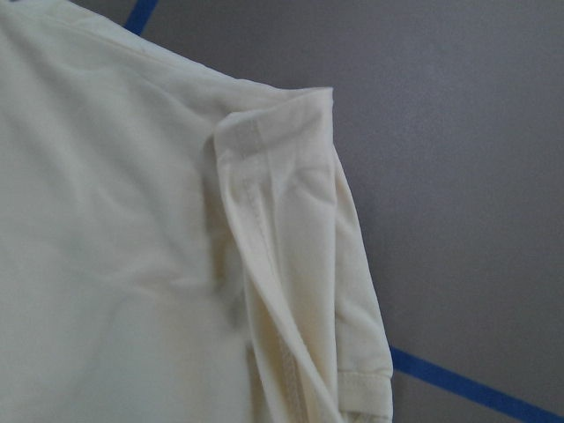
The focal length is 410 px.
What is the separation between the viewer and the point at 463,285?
221 mm

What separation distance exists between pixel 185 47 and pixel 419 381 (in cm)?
21.7

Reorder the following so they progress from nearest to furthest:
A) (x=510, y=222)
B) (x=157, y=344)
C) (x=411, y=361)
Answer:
(x=157, y=344)
(x=411, y=361)
(x=510, y=222)

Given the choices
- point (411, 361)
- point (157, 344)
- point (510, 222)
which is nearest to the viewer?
point (157, 344)

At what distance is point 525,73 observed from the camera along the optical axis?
0.249 metres

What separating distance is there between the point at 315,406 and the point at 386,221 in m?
0.100

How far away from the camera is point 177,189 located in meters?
0.199

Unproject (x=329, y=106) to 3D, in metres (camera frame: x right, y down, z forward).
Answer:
(0.023, -0.053, 0.207)

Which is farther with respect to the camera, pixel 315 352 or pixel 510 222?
pixel 510 222

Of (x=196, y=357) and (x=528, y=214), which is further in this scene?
(x=528, y=214)

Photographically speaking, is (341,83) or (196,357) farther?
(341,83)

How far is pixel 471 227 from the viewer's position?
227 mm

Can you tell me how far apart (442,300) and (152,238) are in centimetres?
15.3

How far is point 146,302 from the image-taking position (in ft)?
0.616

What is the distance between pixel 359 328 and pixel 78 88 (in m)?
0.179

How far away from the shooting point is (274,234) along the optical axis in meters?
0.197

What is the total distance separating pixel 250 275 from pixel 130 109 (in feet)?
0.332

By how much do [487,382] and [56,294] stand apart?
218 millimetres

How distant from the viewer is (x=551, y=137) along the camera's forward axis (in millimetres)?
244

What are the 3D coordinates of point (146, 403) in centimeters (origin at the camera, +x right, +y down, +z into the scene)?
(-6.0, 8.5, 18.0)

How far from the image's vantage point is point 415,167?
0.229 metres

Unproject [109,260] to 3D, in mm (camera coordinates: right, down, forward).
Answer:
(-80, 23, 188)

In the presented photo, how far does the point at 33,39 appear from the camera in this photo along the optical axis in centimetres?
19.7
